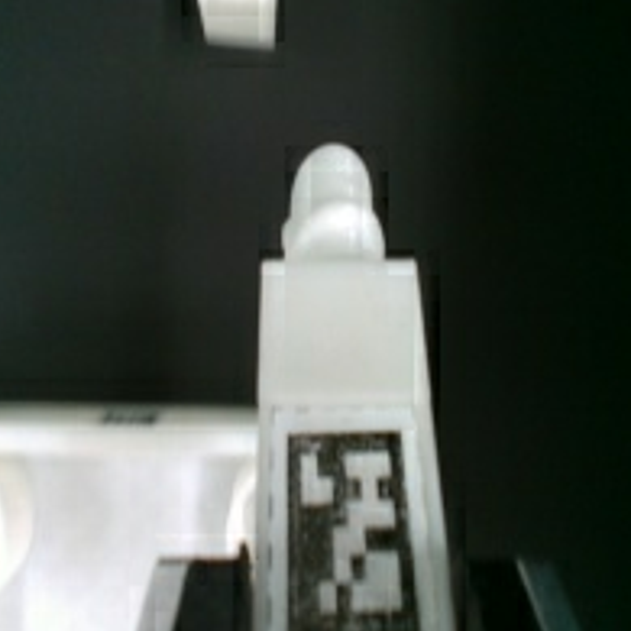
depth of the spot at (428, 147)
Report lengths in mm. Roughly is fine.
237 millimetres

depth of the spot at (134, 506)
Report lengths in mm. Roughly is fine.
221 millimetres

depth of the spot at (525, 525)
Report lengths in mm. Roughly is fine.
242 millimetres

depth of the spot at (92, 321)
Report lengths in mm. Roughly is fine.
221 millimetres

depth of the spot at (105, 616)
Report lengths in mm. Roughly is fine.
220 millimetres

